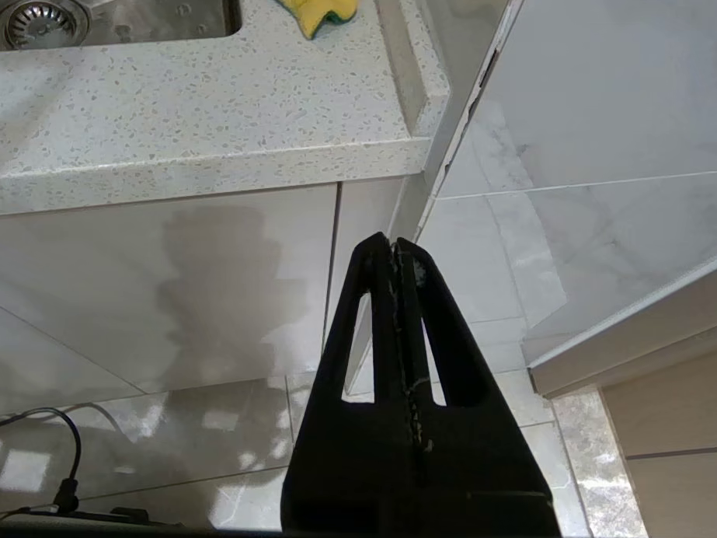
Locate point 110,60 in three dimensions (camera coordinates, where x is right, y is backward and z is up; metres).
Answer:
(-0.166, -0.327, 0.140)

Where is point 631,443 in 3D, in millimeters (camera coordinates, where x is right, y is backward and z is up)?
(570, -1039, -364)

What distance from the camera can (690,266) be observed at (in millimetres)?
610

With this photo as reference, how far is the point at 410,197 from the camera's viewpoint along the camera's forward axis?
0.40m

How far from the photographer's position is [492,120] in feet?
0.96

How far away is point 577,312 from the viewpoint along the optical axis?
0.75 metres

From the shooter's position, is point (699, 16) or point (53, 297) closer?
point (699, 16)

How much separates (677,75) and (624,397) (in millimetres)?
907

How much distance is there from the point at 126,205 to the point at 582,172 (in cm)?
33.7

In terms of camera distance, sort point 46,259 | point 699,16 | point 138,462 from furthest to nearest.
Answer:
point 138,462 > point 46,259 > point 699,16

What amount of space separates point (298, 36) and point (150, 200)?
0.520 ft

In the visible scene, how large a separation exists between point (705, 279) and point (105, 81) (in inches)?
26.62

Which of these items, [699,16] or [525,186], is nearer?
[699,16]

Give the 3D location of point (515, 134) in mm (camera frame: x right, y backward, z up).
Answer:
(97, -311, 83)

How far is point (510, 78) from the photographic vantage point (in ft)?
0.87

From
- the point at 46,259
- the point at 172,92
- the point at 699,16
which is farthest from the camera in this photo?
the point at 46,259

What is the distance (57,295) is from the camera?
0.48 m

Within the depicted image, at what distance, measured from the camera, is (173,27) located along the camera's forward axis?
2.174ft

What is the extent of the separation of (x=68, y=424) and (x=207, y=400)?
26.6cm

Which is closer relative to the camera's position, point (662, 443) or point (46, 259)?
point (46, 259)

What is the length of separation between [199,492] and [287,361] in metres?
0.32

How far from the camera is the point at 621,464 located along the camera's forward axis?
107.1 cm

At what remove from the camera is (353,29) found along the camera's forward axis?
0.36 metres
